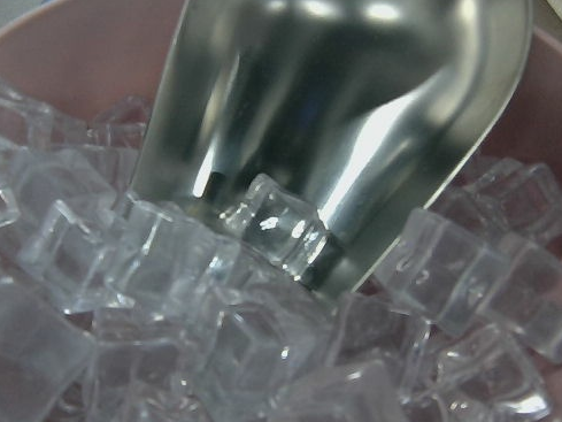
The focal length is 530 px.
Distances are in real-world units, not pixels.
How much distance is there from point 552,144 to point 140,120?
0.495ft

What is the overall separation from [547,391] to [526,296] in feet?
0.094

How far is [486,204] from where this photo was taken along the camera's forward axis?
0.177 meters

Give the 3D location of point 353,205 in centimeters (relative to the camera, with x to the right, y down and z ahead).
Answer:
(2.4, -0.2, 17.7)

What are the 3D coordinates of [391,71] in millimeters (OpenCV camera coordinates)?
(35, -44, 173)

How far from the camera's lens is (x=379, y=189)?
0.173 m

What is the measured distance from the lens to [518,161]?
0.195m

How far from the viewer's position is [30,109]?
0.177m

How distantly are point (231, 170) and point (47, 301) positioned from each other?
7.7 centimetres

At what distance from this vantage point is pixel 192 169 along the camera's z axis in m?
0.189

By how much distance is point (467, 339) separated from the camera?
13.8 cm

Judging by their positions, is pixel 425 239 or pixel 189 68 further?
pixel 189 68

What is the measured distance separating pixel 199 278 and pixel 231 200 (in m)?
0.048

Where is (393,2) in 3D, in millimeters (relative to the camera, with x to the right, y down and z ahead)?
(35, -65, 170)

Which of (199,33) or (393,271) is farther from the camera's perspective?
(199,33)

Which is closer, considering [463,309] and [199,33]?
[463,309]

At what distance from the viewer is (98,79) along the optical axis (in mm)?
209

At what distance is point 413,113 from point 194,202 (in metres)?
0.077

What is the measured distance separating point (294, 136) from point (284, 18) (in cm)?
3.8

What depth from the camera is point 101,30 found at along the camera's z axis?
8.01 inches

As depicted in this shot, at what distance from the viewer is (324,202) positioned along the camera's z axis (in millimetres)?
181
